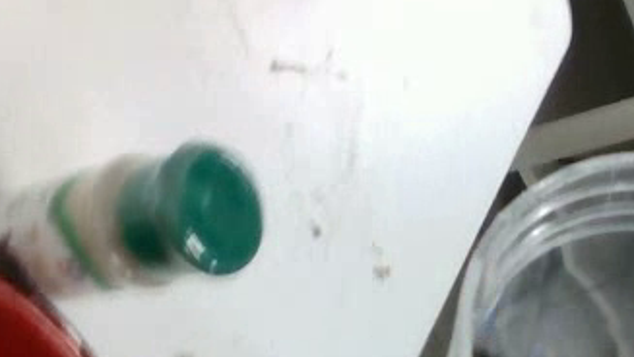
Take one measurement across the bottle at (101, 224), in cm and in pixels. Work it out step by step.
Real size ≈ 3.3 cm
Endpoints: (90, 169), (113, 285)
Size in pixels = √((113 − 90)² + (285 − 169)²) = 118 px
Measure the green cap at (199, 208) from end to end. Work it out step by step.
Real size ≈ 3.8 cm
Endpoints: (119, 201), (260, 214)
Size in pixels = √((260 − 119)² + (214 − 201)²) = 142 px
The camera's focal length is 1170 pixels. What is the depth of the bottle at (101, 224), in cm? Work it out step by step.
Distance from the camera = focal length × real size ÷ size in pixels = 1170 × 3.3 ÷ 118 = 32.7 cm
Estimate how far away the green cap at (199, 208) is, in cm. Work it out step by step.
Distance from the camera = focal length × real size ÷ size in pixels = 1170 × 3.8 ÷ 142 = 31.3 cm
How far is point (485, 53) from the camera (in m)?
0.64
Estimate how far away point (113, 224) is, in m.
0.32
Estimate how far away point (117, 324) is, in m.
0.41
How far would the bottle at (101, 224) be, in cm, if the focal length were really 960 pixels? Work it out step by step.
Distance from the camera = focal length × real size ÷ size in pixels = 960 × 3.3 ÷ 118 = 26.8 cm
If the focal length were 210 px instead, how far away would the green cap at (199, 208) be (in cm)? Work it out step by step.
Distance from the camera = focal length × real size ÷ size in pixels = 210 × 3.8 ÷ 142 = 5.6 cm
